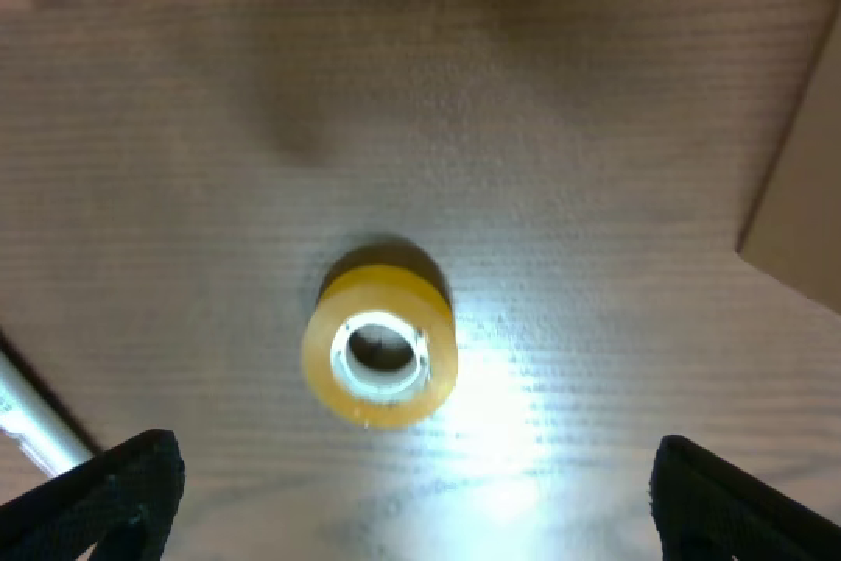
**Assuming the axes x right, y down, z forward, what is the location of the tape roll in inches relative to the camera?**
(-0.4, 0.2, 6.5)

